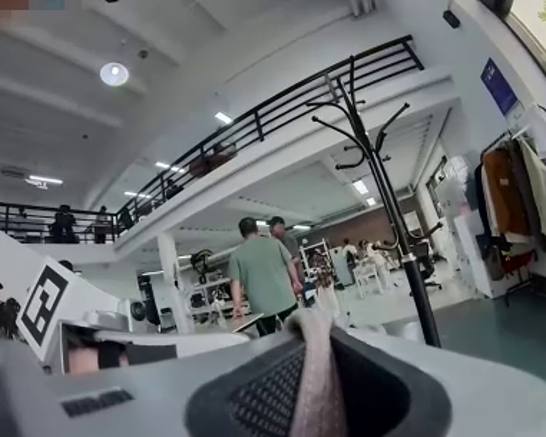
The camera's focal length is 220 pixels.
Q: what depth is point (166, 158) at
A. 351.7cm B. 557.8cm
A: B.
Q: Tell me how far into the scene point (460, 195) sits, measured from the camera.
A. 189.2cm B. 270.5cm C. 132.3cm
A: A.
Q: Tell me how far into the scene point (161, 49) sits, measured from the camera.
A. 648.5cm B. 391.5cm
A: B.
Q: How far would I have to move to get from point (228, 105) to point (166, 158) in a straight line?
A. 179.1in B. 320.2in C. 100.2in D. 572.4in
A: C.
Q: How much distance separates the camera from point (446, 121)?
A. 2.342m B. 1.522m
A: A.
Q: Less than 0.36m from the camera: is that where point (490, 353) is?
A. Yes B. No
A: B.
